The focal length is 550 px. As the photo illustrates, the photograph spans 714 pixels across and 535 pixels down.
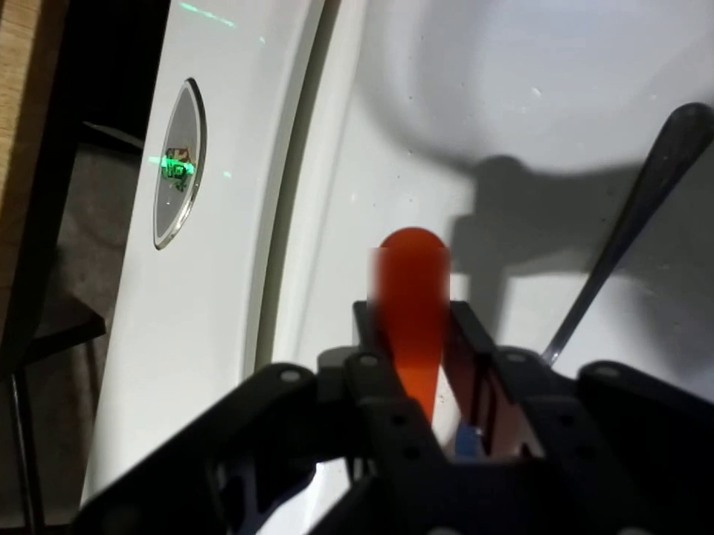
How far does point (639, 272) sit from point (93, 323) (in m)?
1.103

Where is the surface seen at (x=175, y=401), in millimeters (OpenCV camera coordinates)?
(-95, 70, 279)

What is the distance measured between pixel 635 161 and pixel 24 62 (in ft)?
1.262

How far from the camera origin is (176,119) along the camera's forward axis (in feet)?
0.942

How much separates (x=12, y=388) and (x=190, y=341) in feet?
2.928

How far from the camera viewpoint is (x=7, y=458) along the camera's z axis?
1162 millimetres

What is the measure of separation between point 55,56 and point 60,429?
3.352ft

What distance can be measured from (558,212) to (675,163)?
0.156 ft

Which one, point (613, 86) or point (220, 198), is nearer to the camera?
point (613, 86)

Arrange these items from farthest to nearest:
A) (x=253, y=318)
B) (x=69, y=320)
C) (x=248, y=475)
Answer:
(x=69, y=320) → (x=253, y=318) → (x=248, y=475)

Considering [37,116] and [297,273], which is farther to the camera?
[37,116]

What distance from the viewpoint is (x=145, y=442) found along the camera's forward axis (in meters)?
0.291

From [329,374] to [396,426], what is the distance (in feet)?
0.117

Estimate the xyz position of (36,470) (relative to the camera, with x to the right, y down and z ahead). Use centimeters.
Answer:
(-60.3, 38.3, 98.2)

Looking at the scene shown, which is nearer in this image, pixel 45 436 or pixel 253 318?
pixel 253 318

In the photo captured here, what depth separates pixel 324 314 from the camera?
24.4 cm

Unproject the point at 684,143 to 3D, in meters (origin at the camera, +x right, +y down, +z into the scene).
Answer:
(0.129, -0.049, 0.227)

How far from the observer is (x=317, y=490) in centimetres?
24.6

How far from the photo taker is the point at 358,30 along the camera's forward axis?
241mm

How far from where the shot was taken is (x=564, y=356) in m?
0.233

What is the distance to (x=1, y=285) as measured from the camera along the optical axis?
39.4cm

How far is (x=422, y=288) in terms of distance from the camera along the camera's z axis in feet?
0.521

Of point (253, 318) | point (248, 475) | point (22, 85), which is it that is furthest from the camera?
point (22, 85)
